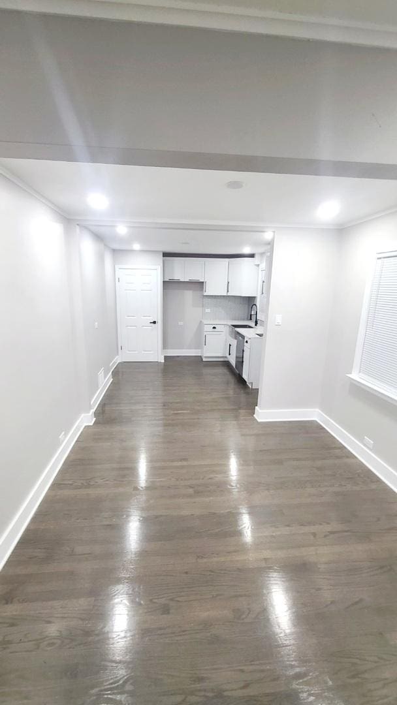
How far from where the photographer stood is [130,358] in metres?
6.00

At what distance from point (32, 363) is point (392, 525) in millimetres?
2922

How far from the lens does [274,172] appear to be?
3.58 feet

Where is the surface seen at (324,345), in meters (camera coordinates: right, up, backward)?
(1.58, 0.09, -3.40)

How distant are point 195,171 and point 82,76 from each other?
2.92 ft

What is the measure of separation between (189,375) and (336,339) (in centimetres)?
282

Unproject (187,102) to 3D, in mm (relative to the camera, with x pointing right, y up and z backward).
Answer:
(-38, 833, -908)

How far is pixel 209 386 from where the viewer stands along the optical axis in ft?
15.5

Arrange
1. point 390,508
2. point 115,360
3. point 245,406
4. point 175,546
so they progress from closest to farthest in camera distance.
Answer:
point 175,546, point 390,508, point 245,406, point 115,360

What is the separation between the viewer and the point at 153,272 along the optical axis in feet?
18.3

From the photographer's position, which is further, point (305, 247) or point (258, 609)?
point (305, 247)

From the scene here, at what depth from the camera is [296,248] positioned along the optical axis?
3.12 m

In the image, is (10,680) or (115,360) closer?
(10,680)

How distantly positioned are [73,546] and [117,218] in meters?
2.88

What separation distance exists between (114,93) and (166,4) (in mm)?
265

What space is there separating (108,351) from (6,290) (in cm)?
314

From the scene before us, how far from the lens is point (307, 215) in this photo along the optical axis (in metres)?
2.66

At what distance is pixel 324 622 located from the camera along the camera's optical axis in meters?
1.38

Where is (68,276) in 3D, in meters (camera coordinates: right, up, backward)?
(-1.38, 0.81, -2.90)

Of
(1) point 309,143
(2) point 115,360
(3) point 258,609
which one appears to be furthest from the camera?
(2) point 115,360

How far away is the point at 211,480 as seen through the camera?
2.42m

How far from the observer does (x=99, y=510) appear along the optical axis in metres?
2.05

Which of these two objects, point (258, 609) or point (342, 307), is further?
point (342, 307)
